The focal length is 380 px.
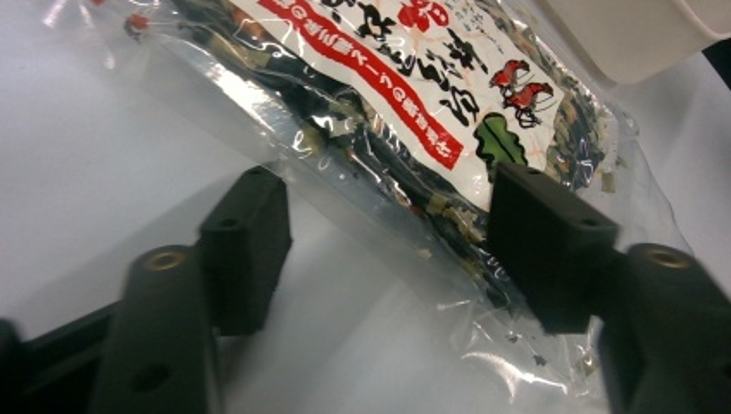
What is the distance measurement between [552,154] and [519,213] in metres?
0.079

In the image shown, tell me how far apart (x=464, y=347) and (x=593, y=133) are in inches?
5.16

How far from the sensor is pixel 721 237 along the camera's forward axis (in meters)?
0.242

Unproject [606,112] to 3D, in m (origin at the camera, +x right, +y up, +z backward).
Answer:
(0.130, 0.051, -0.201)

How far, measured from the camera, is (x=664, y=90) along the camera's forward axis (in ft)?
0.938

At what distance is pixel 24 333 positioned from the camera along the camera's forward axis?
0.073 metres

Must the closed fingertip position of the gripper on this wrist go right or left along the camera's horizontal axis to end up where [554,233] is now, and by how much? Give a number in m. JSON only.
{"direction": "right", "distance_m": 0.035}

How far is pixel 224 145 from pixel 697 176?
31.1 centimetres

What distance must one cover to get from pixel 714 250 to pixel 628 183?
11.4 cm

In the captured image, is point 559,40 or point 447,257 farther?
point 559,40

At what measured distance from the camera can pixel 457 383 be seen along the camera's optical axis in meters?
0.115

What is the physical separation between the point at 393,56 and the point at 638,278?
97 mm

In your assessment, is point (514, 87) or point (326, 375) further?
point (514, 87)

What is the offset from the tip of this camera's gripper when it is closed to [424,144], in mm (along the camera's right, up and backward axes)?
(14, 16, -12)

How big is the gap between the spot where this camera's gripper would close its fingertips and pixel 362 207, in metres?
0.007

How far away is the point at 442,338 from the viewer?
0.118 metres

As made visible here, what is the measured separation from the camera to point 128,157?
93 millimetres

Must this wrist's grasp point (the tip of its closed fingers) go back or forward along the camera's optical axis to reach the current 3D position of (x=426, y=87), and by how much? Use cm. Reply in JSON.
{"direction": "forward", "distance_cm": 2.1}

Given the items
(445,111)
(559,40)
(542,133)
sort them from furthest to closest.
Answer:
(559,40)
(542,133)
(445,111)

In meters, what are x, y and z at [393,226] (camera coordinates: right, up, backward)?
(0.008, -0.006, -0.109)

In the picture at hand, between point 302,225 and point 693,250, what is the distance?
0.781 feet

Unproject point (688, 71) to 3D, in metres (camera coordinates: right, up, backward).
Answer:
(0.285, 0.120, -0.328)

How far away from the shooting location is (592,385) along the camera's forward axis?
0.450ft

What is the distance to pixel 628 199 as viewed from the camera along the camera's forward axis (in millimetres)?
171

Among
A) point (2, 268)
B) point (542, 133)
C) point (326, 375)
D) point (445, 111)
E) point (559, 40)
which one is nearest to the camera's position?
point (2, 268)

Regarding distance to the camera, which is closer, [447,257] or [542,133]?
[447,257]

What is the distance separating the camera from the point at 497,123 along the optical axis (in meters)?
0.141
